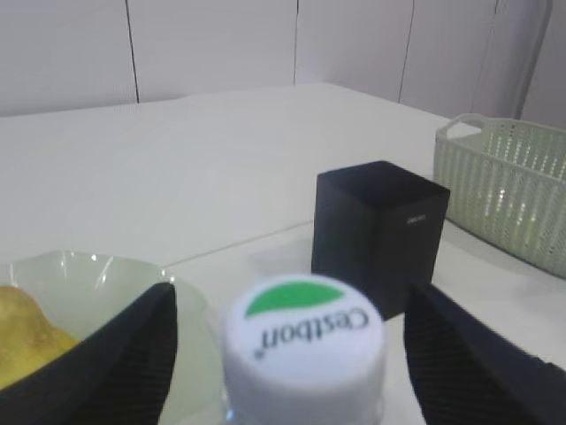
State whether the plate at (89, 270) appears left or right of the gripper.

Left, that's it.

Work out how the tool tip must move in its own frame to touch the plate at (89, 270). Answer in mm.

In the end effector's own frame, reaching the plate at (89, 270) takes a move of 151 millimeters to the left, 99 millimeters down and 190 millimeters forward.

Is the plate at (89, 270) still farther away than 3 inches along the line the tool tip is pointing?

Yes.

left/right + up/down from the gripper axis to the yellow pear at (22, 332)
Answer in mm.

The gripper should go 137 millimeters to the left and 73 millimeters down.

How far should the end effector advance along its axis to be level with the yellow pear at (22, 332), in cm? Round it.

I'd say 8 centimeters.

